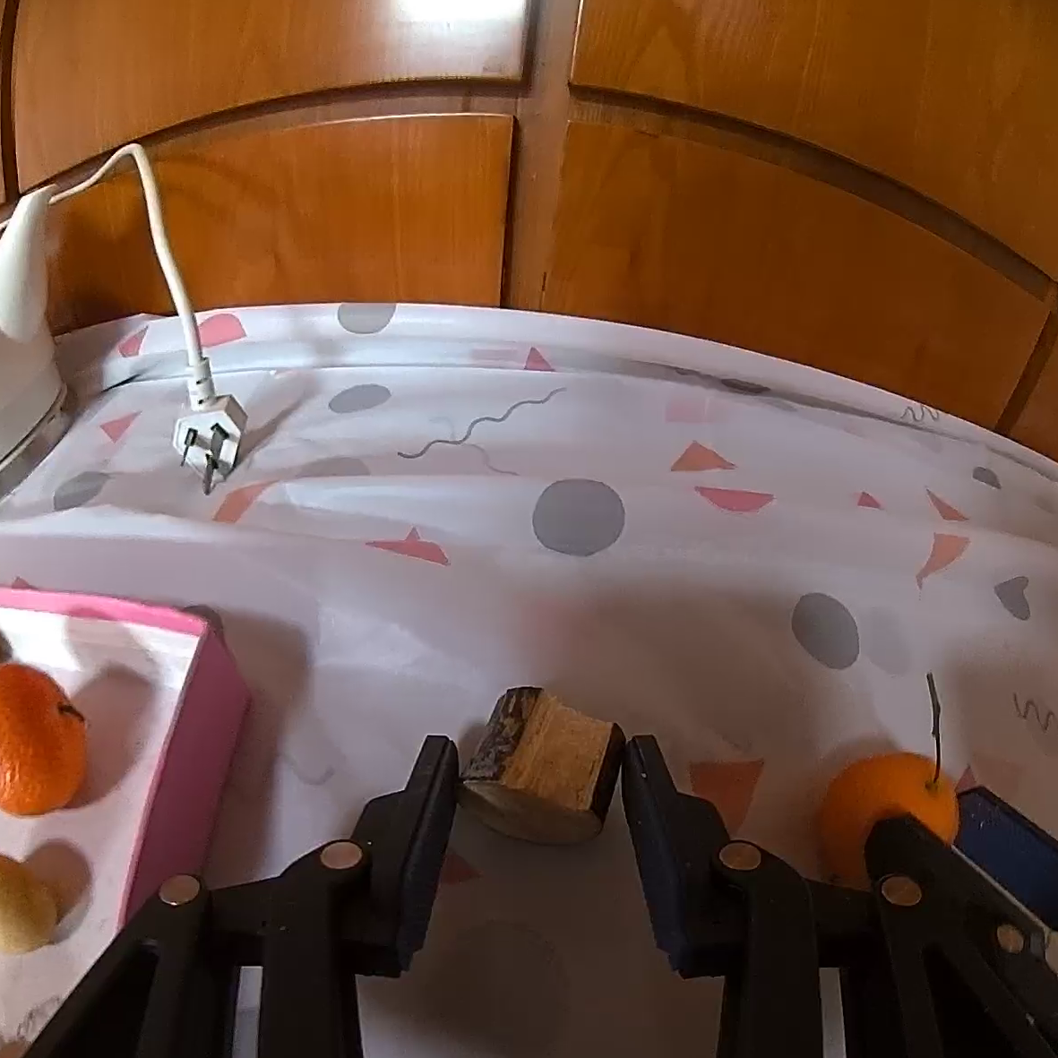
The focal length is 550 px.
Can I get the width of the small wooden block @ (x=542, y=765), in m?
Close to 0.030 meters.
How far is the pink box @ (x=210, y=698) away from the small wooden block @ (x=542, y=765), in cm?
I get 7.7 centimeters.
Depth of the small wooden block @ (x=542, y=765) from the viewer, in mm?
105 millimeters or so.
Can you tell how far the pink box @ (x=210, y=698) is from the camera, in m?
The depth is 0.110 meters.
